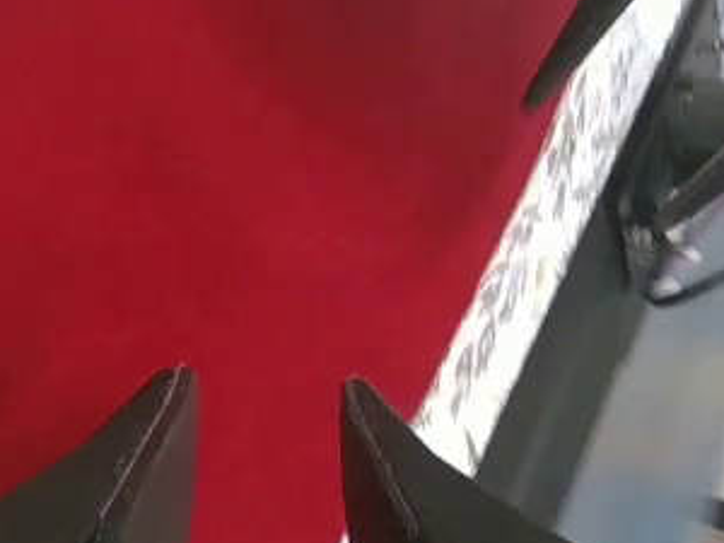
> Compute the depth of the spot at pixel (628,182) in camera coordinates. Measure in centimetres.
about 50.8 centimetres
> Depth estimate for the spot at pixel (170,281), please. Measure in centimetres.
about 21.4 centimetres
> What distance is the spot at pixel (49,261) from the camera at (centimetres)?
about 18.5 centimetres
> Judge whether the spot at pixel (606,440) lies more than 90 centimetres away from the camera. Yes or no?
no
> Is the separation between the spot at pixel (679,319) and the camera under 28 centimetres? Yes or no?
no
